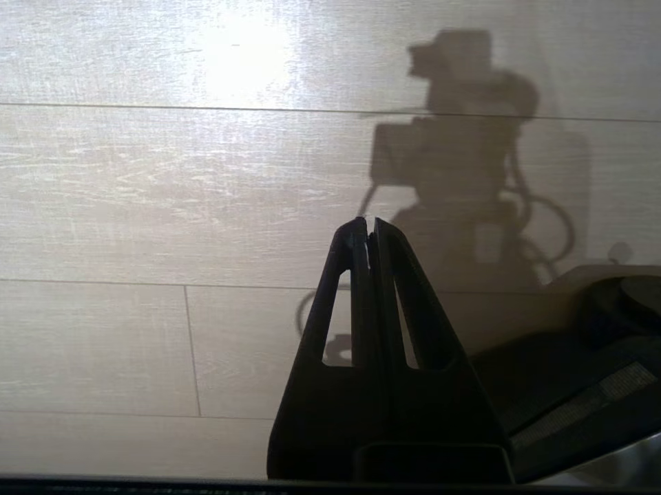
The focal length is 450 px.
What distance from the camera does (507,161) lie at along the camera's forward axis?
0.464 meters

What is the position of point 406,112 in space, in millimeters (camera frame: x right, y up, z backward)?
(75, 134, -446)

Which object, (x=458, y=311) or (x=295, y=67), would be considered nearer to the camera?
(x=295, y=67)

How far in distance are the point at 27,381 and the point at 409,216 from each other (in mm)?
533

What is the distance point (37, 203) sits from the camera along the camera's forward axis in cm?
48.6

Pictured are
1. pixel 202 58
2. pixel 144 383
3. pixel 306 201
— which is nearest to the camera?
pixel 202 58

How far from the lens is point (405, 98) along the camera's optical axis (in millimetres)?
440

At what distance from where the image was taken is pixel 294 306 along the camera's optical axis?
531mm

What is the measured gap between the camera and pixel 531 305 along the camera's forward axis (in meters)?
0.528

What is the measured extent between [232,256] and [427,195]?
22.5cm

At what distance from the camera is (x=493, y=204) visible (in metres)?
0.481

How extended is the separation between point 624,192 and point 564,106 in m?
0.119

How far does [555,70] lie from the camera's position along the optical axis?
16.92 inches

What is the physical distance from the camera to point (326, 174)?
0.470 metres

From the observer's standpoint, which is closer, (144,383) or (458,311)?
(458,311)

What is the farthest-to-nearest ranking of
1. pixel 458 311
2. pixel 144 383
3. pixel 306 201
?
pixel 144 383
pixel 458 311
pixel 306 201

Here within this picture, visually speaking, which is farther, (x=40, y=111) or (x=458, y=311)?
(x=458, y=311)

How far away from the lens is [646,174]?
46.7 centimetres

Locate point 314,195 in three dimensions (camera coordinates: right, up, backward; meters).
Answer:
(-0.017, 0.055, -0.479)

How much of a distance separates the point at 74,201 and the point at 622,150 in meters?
0.580

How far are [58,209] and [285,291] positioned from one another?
264 millimetres

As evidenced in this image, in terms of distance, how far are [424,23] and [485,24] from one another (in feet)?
0.186

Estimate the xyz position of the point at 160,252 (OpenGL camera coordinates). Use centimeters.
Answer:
(-19.3, -0.6, -50.9)
